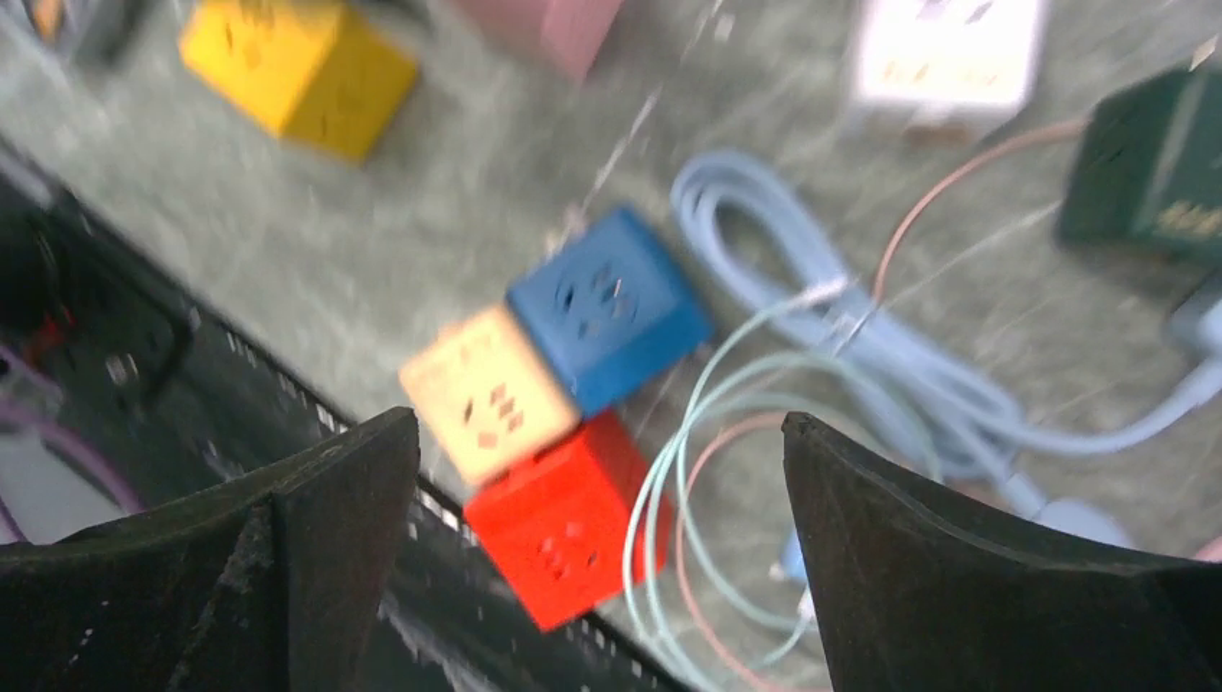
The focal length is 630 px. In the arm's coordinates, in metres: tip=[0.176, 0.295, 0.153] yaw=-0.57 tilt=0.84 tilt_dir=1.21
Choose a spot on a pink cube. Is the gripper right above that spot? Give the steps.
Pink cube: pixel (554, 29)
Where the gripper would land: (681, 368)
Offset right in the picture: about -0.041 m
Offset up in the picture: about 0.133 m
Picture right, in the arm's axes = (cos(yaw), sin(yaw)) = (cos(-0.57), sin(-0.57)) = (0.842, -0.540)
Picture up, in the arm's axes = (-sin(yaw), cos(yaw)) = (0.540, 0.842)
Move = offset right * picture right + offset up * picture up = -0.041 * (0.842, -0.540) + 0.133 * (0.540, 0.842) = (0.037, 0.134) m
New position = tip + move = (0.176, 0.295) + (0.037, 0.134) = (0.213, 0.429) m
Length of the move = sqrt(0.037^2 + 0.134^2) = 0.139 m
Lined up (within 0.02 m)? 0.139 >= 0.02, so no
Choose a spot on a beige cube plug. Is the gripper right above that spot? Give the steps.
Beige cube plug: pixel (494, 410)
Where the gripper would land: (681, 368)
Offset right in the picture: about -0.064 m
Offset up in the picture: about -0.013 m
Picture right, in the arm's axes = (cos(yaw), sin(yaw)) = (cos(-0.57), sin(-0.57)) = (0.842, -0.540)
Picture up, in the arm's axes = (-sin(yaw), cos(yaw)) = (0.540, 0.842)
Move = offset right * picture right + offset up * picture up = -0.064 * (0.842, -0.540) + (-0.013) * (0.540, 0.842) = (-0.061, 0.024) m
New position = tip + move = (0.176, 0.295) + (-0.061, 0.024) = (0.115, 0.319) m
Length of the move = sqrt((-0.061)^2 + 0.024^2) = 0.066 m
Lined up (within 0.02 m)? 0.066 >= 0.02, so no
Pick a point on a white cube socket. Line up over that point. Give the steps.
White cube socket: pixel (944, 54)
Where the gripper would land: (681, 368)
Offset right in the picture: about 0.095 m
Offset up in the picture: about 0.111 m
Picture right, in the arm's axes = (cos(yaw), sin(yaw)) = (cos(-0.57), sin(-0.57)) = (0.842, -0.540)
Picture up, in the arm's axes = (-sin(yaw), cos(yaw)) = (0.540, 0.842)
Move = offset right * picture right + offset up * picture up = 0.095 * (0.842, -0.540) + 0.111 * (0.540, 0.842) = (0.140, 0.042) m
New position = tip + move = (0.176, 0.295) + (0.140, 0.042) = (0.316, 0.337) m
Length of the move = sqrt(0.140^2 + 0.042^2) = 0.146 m
Lined up before the move (within 0.02 m)? 0.146 >= 0.02, so no
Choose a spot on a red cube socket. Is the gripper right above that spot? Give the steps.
Red cube socket: pixel (545, 515)
Where the gripper would land: (681, 368)
Offset right in the picture: about -0.044 m
Offset up in the picture: about -0.052 m
Picture right, in the arm's axes = (cos(yaw), sin(yaw)) = (cos(-0.57), sin(-0.57)) = (0.842, -0.540)
Picture up, in the arm's axes = (-sin(yaw), cos(yaw)) = (0.540, 0.842)
Move = offset right * picture right + offset up * picture up = -0.044 * (0.842, -0.540) + (-0.052) * (0.540, 0.842) = (-0.065, -0.020) m
New position = tip + move = (0.176, 0.295) + (-0.065, -0.020) = (0.111, 0.275) m
Length of the move = sqrt((-0.065)^2 + (-0.020)^2) = 0.068 m
Lined up (within 0.02 m)? 0.068 >= 0.02, so no
